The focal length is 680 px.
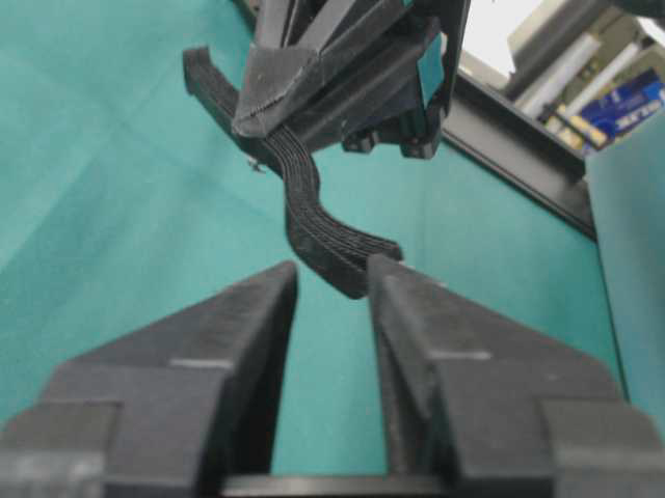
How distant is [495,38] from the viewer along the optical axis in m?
1.232

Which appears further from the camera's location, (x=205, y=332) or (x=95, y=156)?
(x=95, y=156)

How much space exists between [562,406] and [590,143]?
272.3 cm

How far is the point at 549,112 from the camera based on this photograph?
266.1 centimetres

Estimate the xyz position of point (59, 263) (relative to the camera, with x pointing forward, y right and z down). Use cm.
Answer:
(35.9, -14.3, 0.3)

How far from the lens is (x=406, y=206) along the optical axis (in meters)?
0.581

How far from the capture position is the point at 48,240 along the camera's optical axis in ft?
1.194

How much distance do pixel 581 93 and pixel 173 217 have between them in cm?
244.2

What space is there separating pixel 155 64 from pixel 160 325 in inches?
17.78

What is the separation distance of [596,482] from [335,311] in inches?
14.62

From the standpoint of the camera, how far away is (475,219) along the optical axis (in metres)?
0.632

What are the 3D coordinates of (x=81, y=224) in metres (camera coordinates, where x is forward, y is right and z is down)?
(0.383, -0.140, -0.019)

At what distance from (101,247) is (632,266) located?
497 millimetres

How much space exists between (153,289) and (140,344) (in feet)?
0.957

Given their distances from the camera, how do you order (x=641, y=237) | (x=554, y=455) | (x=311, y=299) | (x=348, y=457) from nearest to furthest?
(x=554, y=455), (x=348, y=457), (x=311, y=299), (x=641, y=237)

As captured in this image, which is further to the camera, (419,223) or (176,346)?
(419,223)

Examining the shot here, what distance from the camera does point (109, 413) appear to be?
7.9cm

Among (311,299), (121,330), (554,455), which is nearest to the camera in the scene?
(554,455)

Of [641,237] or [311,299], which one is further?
[641,237]

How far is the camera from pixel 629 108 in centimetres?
247.7

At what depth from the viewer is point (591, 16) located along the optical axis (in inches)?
95.45

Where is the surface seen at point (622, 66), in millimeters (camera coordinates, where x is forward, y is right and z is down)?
(2401, 1046, -682)

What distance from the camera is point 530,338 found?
102 mm
